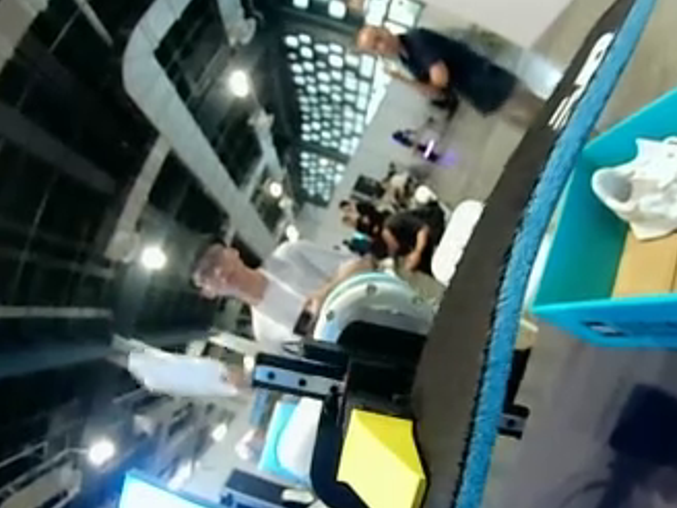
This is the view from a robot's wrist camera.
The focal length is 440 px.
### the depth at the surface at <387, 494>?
11 cm.

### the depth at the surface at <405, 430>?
12 cm.

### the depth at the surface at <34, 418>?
433 cm.

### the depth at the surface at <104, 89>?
449 cm.

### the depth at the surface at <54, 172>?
415 cm.

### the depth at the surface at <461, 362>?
9 cm.

